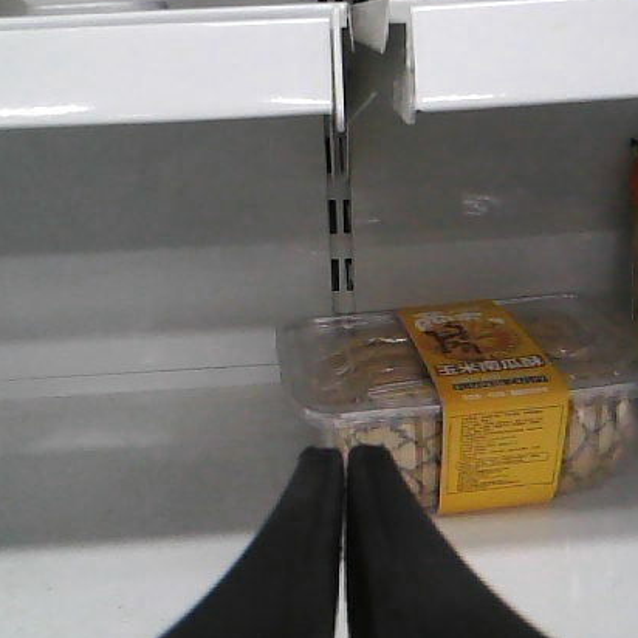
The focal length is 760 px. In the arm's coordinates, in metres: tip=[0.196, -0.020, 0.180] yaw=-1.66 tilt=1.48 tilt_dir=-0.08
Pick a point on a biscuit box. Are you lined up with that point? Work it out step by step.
Biscuit box: pixel (483, 404)
Going straight down, the gripper lands: below the image
Gap right in the image ≈ 0.075 m
Gap up in the image ≈ 0.274 m
Image right, in the arm's axes = (cos(yaw), sin(yaw)) = (cos(-1.66), sin(-1.66)) = (-0.089, -0.996)
Image up, in the arm's axes = (-sin(yaw), cos(yaw)) = (0.996, -0.089)
Move = gap right * image right + gap up * image up = 0.075 * (-0.089, -0.996) + 0.274 * (0.996, -0.089) = (0.266, -0.099) m
New position = tip + move = (0.196, -0.020) + (0.266, -0.099) = (0.462, -0.119) m
Length of the move = sqrt(0.266^2 + (-0.099)^2) = 0.284 m
Lined up (within 0.02 m)? 0.284 >= 0.02, so no
